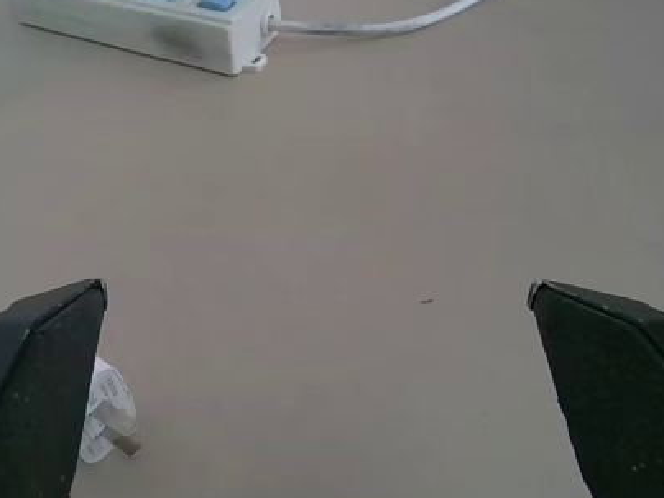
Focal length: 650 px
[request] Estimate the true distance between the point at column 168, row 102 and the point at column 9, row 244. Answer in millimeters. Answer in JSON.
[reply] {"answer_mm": 117}
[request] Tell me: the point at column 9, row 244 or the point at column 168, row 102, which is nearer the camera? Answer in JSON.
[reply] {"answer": "point at column 9, row 244"}
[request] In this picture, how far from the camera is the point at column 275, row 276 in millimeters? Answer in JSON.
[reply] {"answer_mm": 266}
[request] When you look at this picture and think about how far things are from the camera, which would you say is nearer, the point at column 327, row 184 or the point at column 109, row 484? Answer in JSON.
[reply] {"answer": "point at column 109, row 484"}
